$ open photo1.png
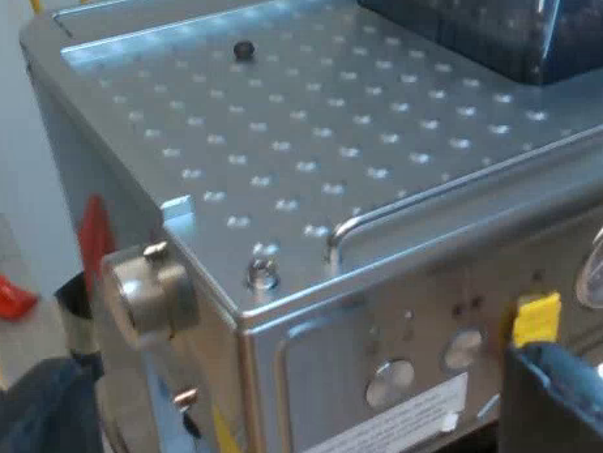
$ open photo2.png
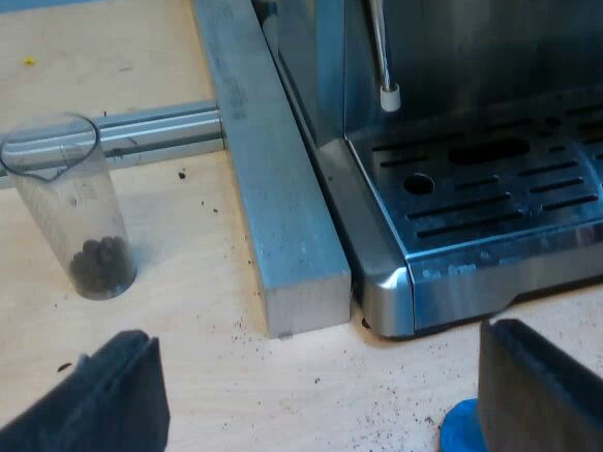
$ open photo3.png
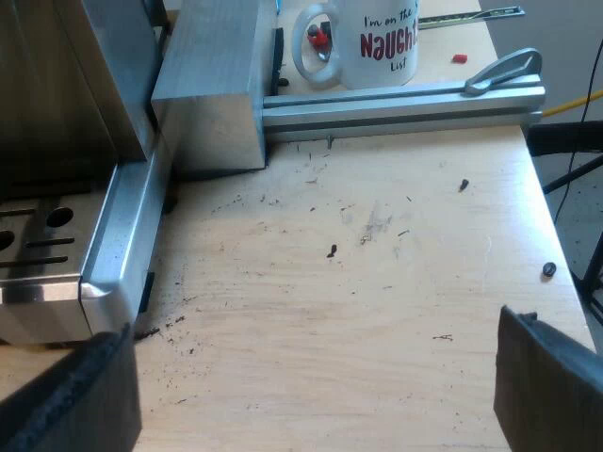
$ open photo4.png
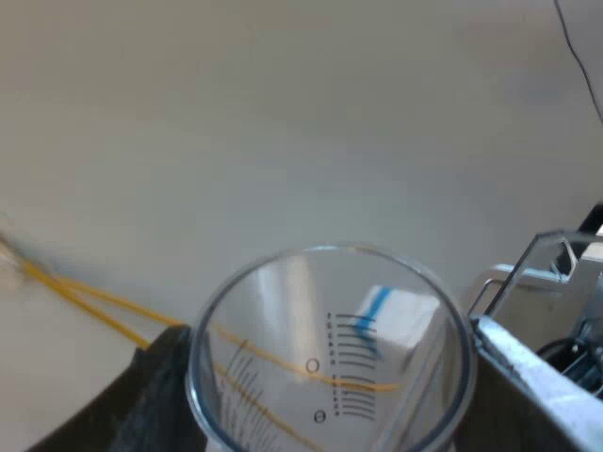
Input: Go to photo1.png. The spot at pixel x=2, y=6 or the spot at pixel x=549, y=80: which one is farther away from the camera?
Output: The spot at pixel x=2, y=6.
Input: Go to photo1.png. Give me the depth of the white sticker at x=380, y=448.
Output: 26 cm.
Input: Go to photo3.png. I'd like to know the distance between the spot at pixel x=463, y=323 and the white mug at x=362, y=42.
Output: 27 cm.
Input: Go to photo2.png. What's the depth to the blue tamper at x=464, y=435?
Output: 32 cm.
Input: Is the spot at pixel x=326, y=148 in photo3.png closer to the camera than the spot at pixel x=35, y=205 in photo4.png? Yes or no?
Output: Yes.
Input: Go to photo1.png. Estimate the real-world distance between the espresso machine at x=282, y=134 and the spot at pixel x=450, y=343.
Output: 10 cm.
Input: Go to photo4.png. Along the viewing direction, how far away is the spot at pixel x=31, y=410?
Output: 84 cm.
